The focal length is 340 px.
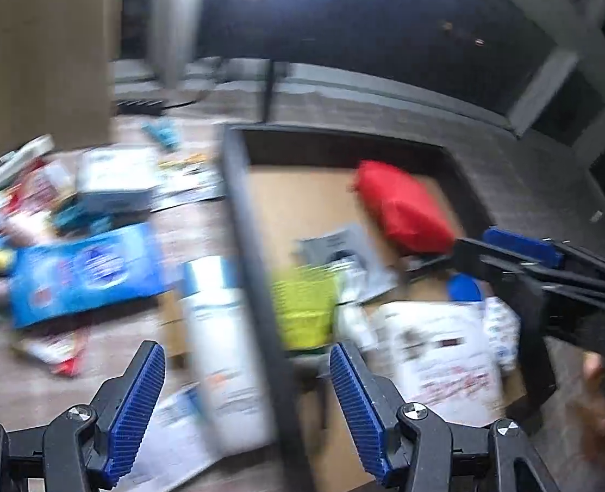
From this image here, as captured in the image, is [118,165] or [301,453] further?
[118,165]

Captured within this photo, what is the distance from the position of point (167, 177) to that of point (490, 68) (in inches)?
29.29

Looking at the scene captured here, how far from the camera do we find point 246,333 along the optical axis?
224 mm

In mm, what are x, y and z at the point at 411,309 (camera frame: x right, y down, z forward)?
(93, 52, 267)

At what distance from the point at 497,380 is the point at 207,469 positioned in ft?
0.861

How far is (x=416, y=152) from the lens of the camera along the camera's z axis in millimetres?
421

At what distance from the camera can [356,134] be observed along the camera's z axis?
0.371 m

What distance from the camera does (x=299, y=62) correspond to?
0.491 meters

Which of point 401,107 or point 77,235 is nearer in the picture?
point 77,235

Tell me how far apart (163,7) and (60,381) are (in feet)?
1.309

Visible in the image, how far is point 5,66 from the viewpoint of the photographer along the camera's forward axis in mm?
185

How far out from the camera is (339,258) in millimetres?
301

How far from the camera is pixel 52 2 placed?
0.172 meters

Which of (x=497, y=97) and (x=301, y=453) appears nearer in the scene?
(x=301, y=453)

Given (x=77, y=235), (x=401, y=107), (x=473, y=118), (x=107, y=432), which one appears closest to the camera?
(x=107, y=432)

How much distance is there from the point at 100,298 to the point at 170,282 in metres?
0.055

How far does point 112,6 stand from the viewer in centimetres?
20.9

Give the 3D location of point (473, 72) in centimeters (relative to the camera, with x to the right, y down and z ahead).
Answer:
(40.1, -38.8, 61.3)

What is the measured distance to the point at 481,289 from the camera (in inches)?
14.34

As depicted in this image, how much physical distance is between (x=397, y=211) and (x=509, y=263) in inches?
6.62

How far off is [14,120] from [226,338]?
304 mm

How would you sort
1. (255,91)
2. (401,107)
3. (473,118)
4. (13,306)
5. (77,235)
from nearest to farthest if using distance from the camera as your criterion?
(13,306) < (77,235) < (255,91) < (401,107) < (473,118)

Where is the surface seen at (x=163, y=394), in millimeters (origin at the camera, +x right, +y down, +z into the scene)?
(-94, 105, 203)
